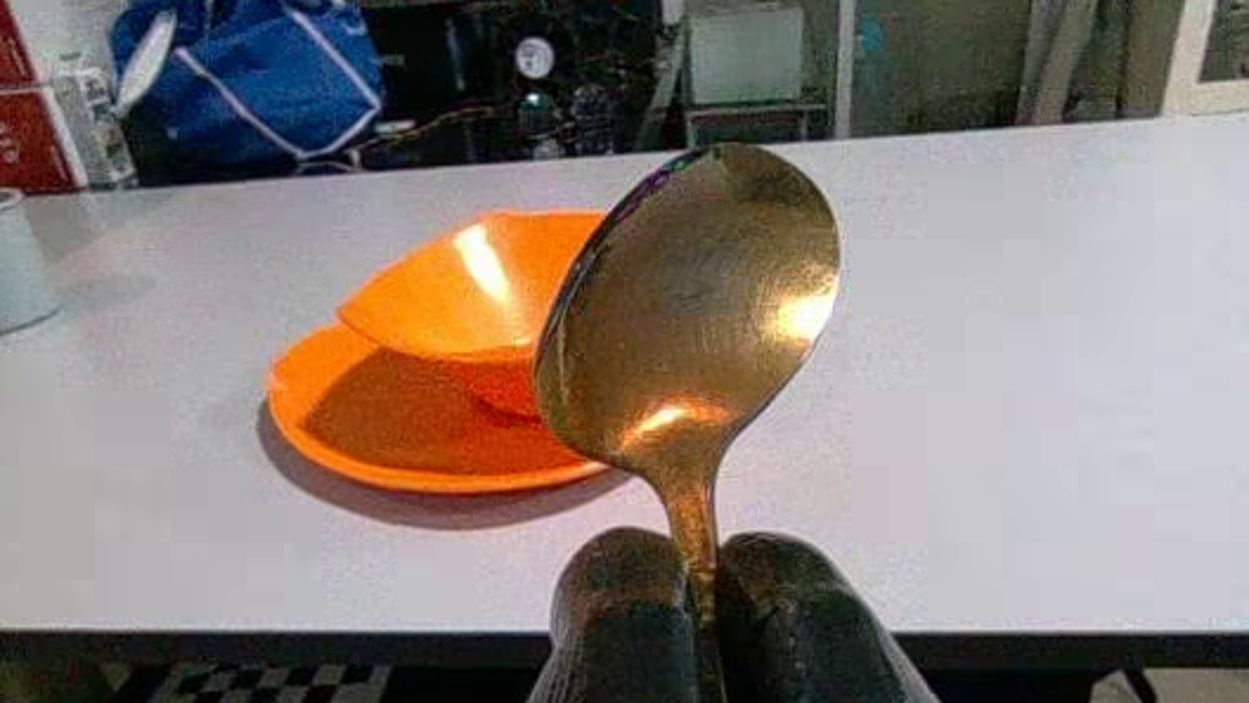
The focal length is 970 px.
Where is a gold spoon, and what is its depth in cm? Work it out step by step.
Location: (687, 311)
Edges: (618, 468), (765, 150)
Apparent size = √((765 − 618)² + (468 − 150)²) = 350 px
Real size ≈ 4.5 cm
Depth = focal length × real size ÷ apparent size = 970 × 4.5 ÷ 350 = 12.5 cm
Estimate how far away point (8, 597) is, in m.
0.351
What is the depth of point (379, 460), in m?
0.400
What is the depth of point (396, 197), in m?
0.820
